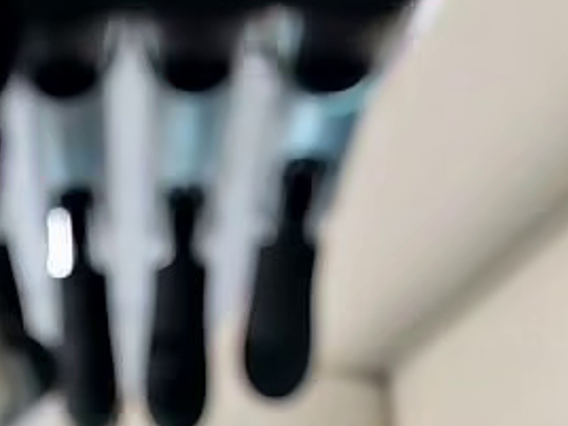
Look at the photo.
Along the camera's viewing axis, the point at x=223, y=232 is 14.1 cm out.
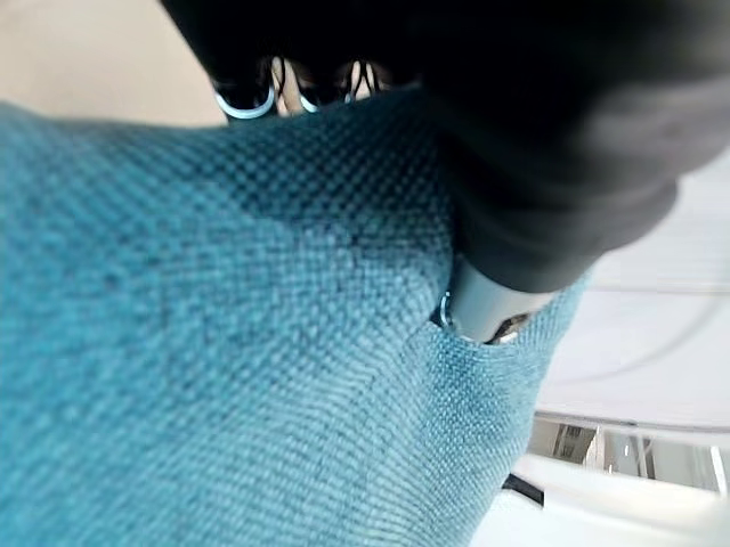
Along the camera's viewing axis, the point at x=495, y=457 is 12.2 cm out.
